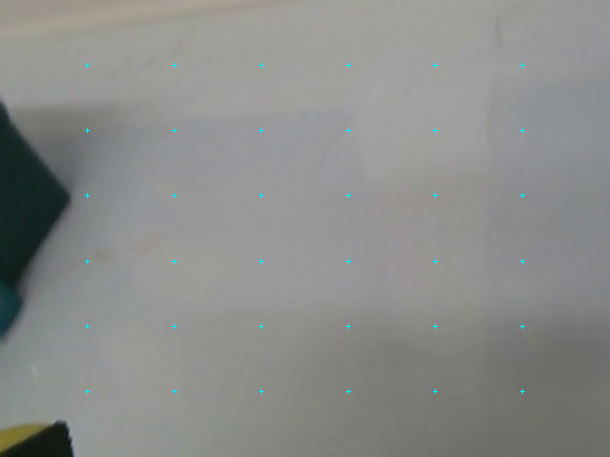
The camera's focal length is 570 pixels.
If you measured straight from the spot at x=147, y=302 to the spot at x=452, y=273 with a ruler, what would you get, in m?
0.137 m

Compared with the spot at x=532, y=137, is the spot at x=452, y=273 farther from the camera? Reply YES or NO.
NO

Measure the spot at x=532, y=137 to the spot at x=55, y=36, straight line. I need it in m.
0.384 m

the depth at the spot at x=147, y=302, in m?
0.263 m

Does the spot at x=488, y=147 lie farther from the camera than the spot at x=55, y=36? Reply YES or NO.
NO

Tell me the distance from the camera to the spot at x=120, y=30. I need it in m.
0.449 m

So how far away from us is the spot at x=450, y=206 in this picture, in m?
0.257 m

